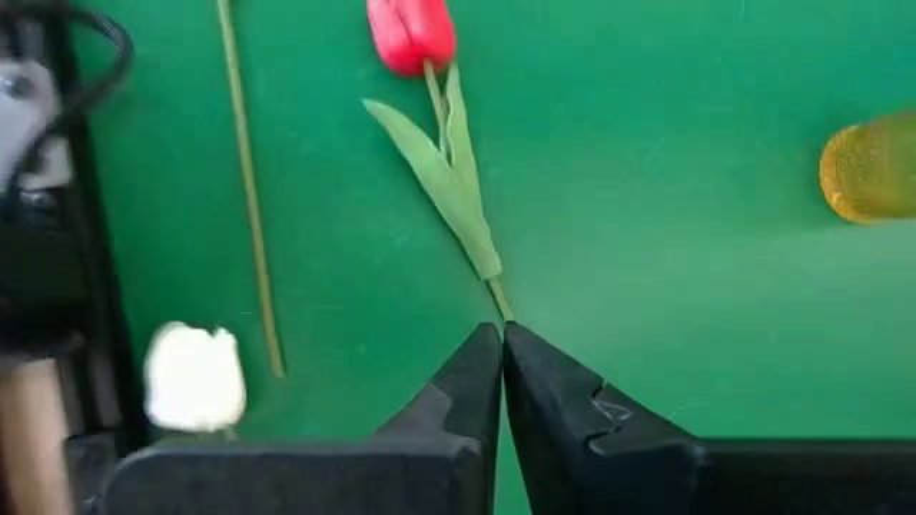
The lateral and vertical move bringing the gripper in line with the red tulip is 3.4 cm to the left and 8.7 cm up.
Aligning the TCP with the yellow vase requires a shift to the right.
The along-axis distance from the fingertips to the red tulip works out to 14.4 cm.
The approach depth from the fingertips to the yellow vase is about 16.5 cm.
